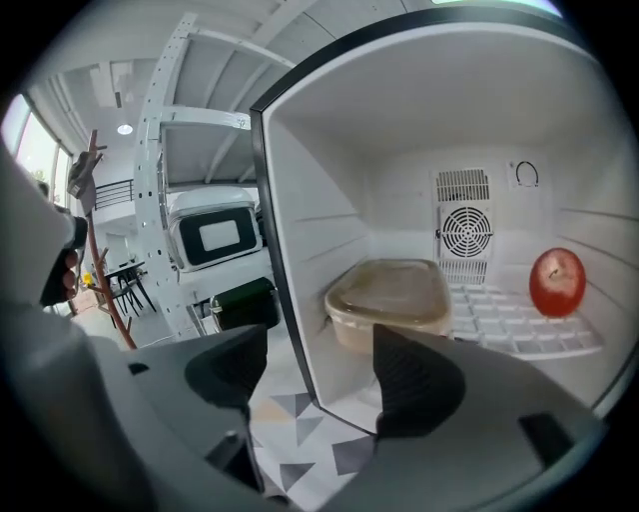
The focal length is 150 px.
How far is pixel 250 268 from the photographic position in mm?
377

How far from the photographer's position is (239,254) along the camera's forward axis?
0.479 meters

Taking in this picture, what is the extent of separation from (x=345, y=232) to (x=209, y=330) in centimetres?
93.1

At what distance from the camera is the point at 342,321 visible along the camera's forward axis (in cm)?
12.5

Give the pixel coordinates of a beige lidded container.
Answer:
(388, 301)

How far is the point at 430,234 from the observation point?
0.224m

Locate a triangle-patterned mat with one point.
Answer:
[291, 415]

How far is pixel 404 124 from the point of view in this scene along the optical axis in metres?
0.139

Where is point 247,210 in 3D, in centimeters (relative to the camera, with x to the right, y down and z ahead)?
(-25.3, -15.1, 49.0)

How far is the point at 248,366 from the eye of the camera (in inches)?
2.42

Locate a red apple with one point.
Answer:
[556, 281]

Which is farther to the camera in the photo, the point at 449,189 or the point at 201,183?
the point at 201,183

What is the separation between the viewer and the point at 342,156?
19.7 centimetres

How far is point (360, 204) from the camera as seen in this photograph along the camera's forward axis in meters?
0.252

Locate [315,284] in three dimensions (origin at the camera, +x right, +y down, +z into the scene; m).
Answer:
(-0.005, 0.035, 0.167)

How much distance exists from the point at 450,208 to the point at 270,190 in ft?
0.871

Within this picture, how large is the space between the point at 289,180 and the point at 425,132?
0.663 feet

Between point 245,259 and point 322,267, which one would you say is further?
point 245,259

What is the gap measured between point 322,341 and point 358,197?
22.8 centimetres

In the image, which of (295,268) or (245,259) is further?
(245,259)
